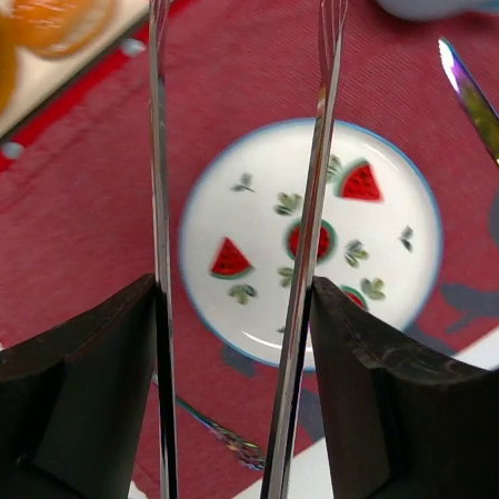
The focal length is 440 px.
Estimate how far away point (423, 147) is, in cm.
33.7
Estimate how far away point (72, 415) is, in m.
0.079
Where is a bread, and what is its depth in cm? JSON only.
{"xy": [65, 3], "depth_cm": 28.3}
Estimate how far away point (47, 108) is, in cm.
33.1
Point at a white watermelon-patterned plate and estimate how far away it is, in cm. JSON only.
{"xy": [381, 232], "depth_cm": 35.3}
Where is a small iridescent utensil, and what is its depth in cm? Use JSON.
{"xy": [250, 455], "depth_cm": 41.3}
